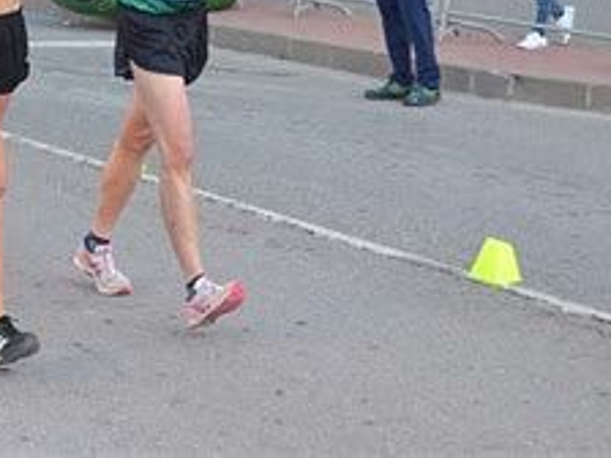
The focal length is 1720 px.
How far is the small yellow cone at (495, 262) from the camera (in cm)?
641.8
